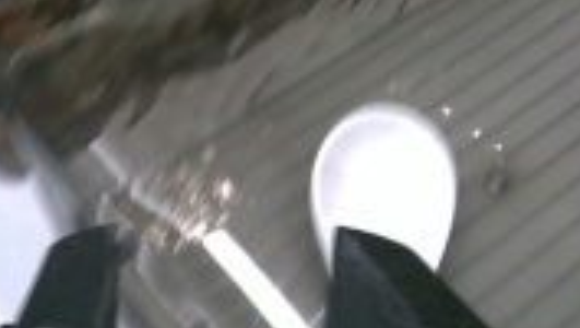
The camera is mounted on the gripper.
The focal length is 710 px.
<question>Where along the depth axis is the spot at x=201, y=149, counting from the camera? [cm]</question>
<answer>Roughly 25 cm.</answer>
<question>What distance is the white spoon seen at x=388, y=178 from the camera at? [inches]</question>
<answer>Roughly 9 in.</answer>
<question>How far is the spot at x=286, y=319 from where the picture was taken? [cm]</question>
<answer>Roughly 22 cm.</answer>
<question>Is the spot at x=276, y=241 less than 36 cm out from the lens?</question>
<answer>Yes.</answer>
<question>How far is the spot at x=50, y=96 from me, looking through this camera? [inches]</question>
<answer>Roughly 7 in.</answer>
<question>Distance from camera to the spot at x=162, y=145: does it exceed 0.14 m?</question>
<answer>Yes.</answer>
